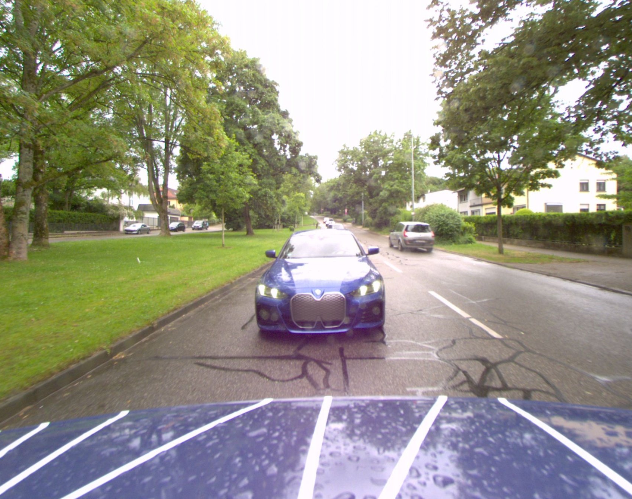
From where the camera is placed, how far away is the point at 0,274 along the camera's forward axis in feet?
28.7

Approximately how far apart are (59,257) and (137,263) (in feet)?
13.2

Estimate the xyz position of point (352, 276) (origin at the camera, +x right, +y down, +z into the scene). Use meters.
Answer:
(0.54, 0.38, 4.92)

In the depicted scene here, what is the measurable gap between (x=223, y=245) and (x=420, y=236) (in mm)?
11308

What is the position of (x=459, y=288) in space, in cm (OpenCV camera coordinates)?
(366, 96, 855)

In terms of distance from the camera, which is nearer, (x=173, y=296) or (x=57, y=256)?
(x=173, y=296)

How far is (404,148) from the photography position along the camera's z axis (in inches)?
1642

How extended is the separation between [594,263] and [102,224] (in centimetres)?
4784

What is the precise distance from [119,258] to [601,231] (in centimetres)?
1980

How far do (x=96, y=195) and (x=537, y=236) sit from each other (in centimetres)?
4985

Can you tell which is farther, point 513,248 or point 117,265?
point 513,248

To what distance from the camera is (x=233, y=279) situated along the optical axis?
387 inches

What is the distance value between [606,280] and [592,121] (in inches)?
181

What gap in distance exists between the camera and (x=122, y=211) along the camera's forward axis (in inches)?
1773

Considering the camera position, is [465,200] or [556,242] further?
[465,200]

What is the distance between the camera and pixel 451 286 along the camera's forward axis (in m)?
8.81

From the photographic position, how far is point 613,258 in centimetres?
1333

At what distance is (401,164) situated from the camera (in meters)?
39.6

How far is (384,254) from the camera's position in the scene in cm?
1725

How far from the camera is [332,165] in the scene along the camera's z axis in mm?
48344

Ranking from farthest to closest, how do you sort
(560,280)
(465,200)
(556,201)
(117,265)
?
(465,200)
(556,201)
(117,265)
(560,280)

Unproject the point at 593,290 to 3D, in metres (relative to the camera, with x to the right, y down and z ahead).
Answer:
(6.92, 1.01, 8.25)

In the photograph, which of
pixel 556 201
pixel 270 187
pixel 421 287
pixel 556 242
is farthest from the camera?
pixel 556 201
